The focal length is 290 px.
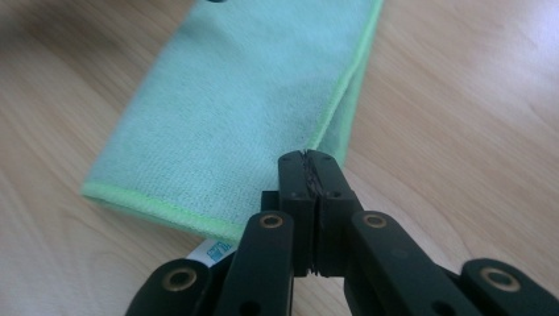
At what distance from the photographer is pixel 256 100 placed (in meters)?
0.175

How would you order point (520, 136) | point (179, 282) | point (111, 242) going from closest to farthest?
1. point (179, 282)
2. point (111, 242)
3. point (520, 136)

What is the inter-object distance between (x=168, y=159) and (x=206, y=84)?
0.053m

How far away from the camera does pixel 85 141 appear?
0.552 feet

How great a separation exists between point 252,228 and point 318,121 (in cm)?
11.1

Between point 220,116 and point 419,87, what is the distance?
0.421 ft

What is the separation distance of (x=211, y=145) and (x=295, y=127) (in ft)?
0.164

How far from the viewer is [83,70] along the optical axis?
7.44 inches

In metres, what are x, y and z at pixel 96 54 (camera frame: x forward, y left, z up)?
(0.195, 0.125, 0.071)

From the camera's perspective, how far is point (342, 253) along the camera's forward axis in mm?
78

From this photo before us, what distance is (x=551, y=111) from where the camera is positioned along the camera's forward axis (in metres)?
0.178

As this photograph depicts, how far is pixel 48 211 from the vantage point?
15.2 cm

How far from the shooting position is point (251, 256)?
60 mm

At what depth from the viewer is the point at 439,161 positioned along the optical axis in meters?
0.165

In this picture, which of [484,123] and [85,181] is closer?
[85,181]

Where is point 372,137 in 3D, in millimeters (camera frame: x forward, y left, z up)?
(170, -56, 12)

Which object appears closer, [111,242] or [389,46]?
[111,242]
